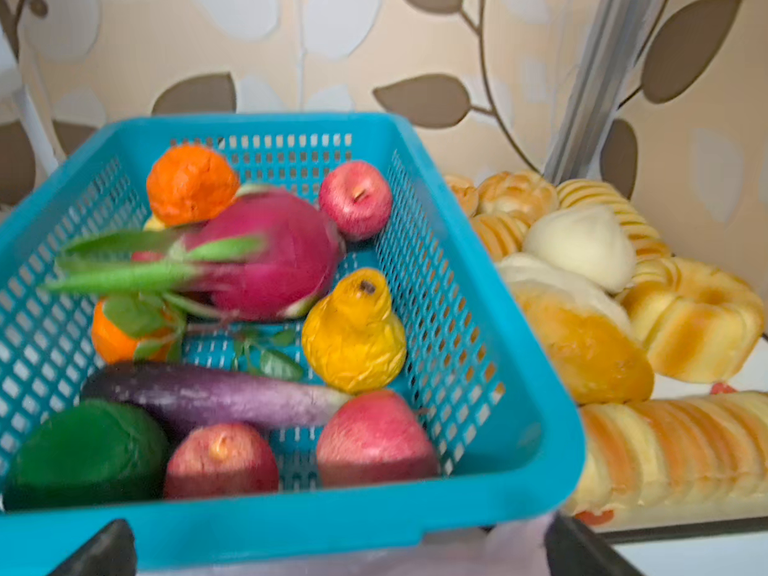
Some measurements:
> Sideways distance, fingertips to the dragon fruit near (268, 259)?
It's 0.044 metres left.
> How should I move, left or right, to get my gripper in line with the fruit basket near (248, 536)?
The answer is left.
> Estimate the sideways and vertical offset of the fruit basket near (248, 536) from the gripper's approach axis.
Move the gripper 0.026 metres left and 0.021 metres down.
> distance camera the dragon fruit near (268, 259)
0.259 metres from the camera.
